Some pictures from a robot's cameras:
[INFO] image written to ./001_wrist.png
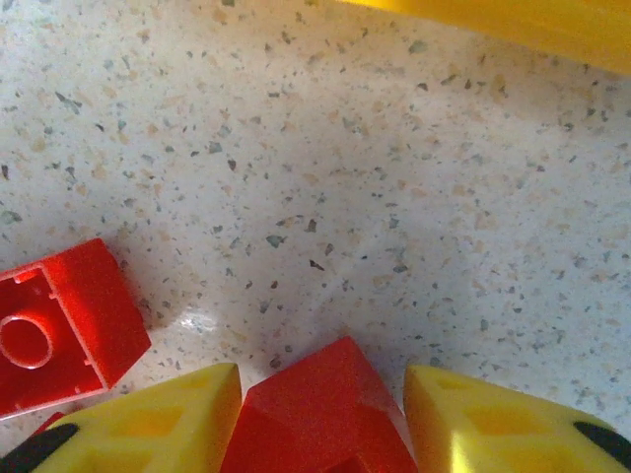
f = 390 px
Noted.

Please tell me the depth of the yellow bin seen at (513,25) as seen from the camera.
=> 5.5 cm.
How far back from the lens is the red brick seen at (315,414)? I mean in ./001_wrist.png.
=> 8.2 cm.
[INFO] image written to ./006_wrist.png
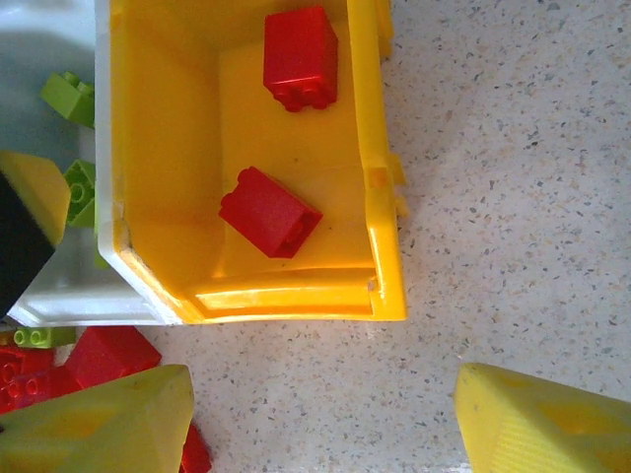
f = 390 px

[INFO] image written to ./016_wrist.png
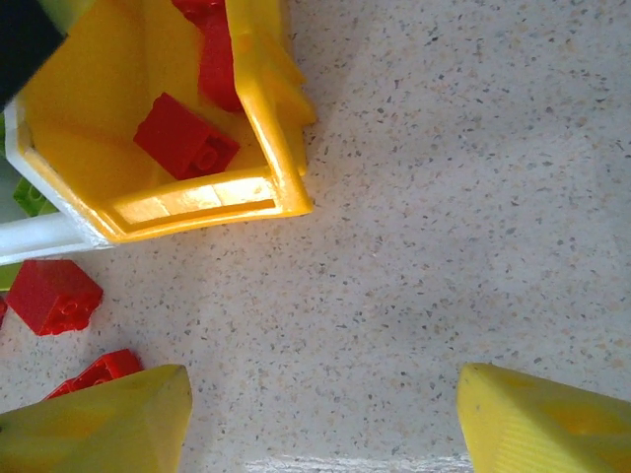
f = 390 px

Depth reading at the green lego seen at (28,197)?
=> 27.0 cm.
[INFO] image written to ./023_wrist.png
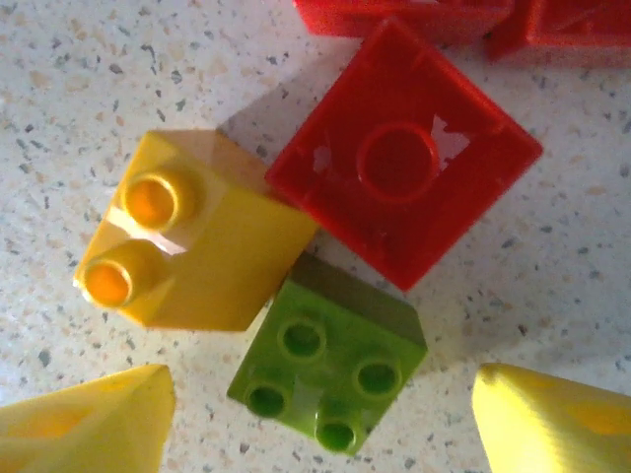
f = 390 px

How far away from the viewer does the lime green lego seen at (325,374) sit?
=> 7.8 cm.
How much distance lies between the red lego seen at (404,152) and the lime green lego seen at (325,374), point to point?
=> 4.6 cm.
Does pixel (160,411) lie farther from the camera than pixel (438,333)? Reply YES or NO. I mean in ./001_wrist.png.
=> NO.
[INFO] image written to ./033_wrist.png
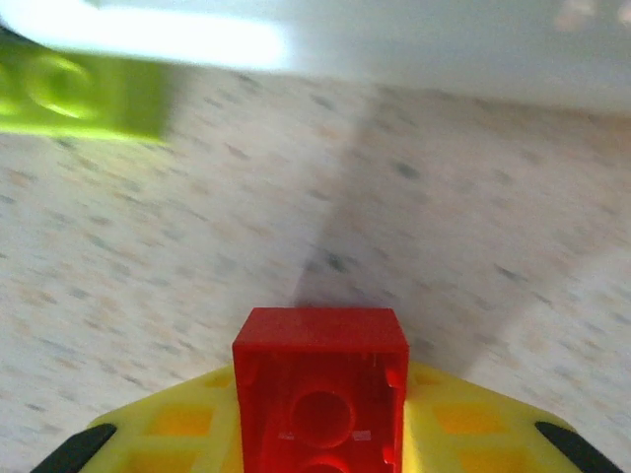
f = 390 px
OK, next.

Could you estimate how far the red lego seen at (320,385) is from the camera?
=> 7.3 cm.
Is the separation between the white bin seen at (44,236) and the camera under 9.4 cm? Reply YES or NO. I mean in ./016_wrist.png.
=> NO.
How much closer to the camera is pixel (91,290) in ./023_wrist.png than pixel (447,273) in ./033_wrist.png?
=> 2.8 cm.
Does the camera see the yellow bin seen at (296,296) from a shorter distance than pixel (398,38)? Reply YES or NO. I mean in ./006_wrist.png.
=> YES.
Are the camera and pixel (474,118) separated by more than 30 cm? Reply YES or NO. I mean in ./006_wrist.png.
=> NO.
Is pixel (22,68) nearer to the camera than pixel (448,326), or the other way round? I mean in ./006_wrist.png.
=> Pixel (448,326).
